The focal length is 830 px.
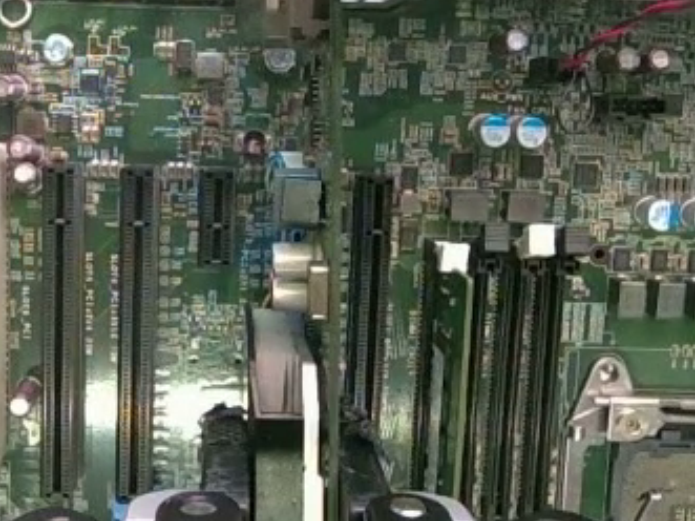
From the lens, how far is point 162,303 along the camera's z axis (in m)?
0.221

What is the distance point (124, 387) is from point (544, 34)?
0.479 feet

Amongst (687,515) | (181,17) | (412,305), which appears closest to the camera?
(181,17)

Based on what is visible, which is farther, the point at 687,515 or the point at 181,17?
the point at 687,515

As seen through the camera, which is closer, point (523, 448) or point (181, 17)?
point (181, 17)

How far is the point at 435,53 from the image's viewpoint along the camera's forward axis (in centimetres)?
21.8

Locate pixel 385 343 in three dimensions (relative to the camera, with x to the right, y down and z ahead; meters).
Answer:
(0.010, 0.022, 0.230)

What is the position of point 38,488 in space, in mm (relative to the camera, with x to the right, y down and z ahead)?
(-85, 63, 226)

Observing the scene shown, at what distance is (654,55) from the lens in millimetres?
213

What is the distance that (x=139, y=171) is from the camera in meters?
0.211

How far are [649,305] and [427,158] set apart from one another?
7.2 centimetres

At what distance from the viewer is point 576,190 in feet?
0.754

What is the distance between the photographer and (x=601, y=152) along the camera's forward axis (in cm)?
22.9

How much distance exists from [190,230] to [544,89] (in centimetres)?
10.1

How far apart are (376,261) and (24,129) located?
0.100 meters

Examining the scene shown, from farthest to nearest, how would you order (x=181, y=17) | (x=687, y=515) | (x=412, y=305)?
(x=687, y=515) > (x=412, y=305) > (x=181, y=17)

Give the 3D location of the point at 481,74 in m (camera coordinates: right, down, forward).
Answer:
(0.035, -0.049, 0.221)

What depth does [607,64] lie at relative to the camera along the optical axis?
22.1cm

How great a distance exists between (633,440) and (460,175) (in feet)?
0.283

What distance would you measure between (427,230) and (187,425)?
0.084 m

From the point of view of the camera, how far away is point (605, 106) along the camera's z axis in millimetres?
226

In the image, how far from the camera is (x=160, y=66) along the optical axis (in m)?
0.209
